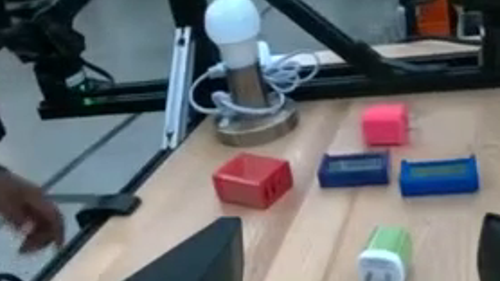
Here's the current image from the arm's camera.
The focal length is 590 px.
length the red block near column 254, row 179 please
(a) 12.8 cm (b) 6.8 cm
(b)
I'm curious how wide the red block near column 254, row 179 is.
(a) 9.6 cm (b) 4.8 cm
(b)
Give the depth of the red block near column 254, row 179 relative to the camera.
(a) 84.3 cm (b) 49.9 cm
(b)
